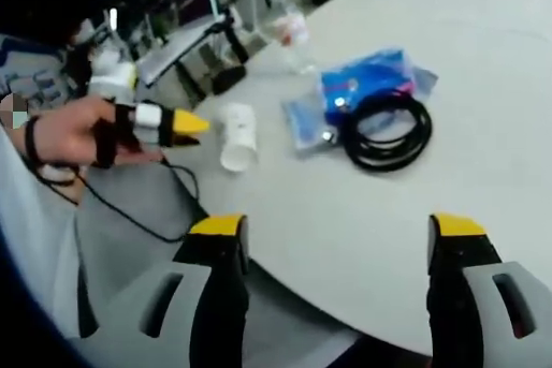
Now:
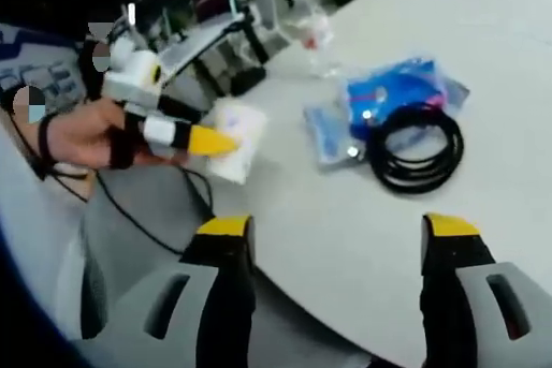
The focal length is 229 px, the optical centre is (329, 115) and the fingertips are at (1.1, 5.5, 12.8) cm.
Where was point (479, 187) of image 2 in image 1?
[449, 164]
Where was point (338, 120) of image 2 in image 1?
[313, 110]
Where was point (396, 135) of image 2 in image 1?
[368, 120]
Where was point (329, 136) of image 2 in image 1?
[304, 125]
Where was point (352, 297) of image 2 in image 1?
[335, 276]
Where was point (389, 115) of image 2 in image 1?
[360, 102]
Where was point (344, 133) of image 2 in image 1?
[318, 121]
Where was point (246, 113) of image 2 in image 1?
[226, 108]
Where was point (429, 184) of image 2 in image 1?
[399, 162]
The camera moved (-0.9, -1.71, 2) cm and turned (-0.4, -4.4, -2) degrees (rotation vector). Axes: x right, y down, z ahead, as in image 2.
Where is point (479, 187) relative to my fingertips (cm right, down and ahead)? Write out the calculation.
In image 1: (449, 164)
Lens distortion: too large to triangulate
Depth by eye: about 18.6 cm
Right of the camera: about 15.1 cm
Down from the camera: about 7.2 cm
From the fingertips = (right, down, depth) - fingertips = (15.1, 7.2, 18.6) - (1.1, 5.5, 12.8) = (14.0, 1.7, 5.8) cm
If I closed now, would that point be between the fingertips? no
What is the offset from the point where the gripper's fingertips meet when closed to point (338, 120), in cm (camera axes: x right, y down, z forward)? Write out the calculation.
In image 1: (313, 110)
Lens distortion: small
Without the rotation = (313, 110) rotated by (0.4, 4.4, 2) degrees = (331, 108)
Shift in y = 108 - 120 = -12 px
Pixels from centre = 108 - 115 = -7 px
Depth = (focal length * move down - pixels from centre * move ahead) / shift = (229 * (-1.71) - (-7) * 2) / (-12) = (-391.59 - (-14)) / (-12) = -377.59 / (-12) = 31.5 cm
Right of the camera = (x - centre x) * depth / focal length = (338 - 329) * 31.5 / 229 = 1.2 cm
Down from the camera = (y - centre y) * depth / focal length = (120 - 115) * 31.5 / 229 = 0.7 cm
From the fingertips = (right, down, depth) - fingertips = (1.2, 0.7, 31.5) - (1.1, 5.5, 12.8) = (0.1, -4.8, 18.7) cm
If I closed now, would that point be between the fingertips? no
